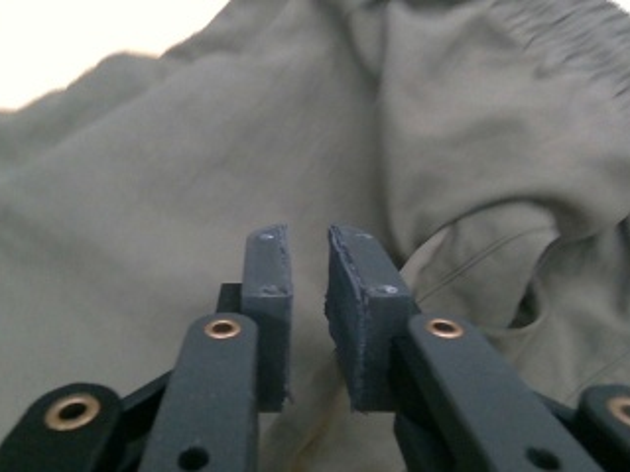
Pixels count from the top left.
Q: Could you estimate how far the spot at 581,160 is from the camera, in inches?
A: 6.1 inches.
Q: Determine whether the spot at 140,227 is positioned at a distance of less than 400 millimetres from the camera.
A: Yes.
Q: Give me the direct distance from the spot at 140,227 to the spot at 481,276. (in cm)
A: 12.4 centimetres.
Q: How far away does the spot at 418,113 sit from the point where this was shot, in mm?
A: 173 millimetres.
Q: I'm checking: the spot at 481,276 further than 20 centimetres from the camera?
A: No.
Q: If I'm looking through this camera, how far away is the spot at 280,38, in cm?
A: 19.9 centimetres.
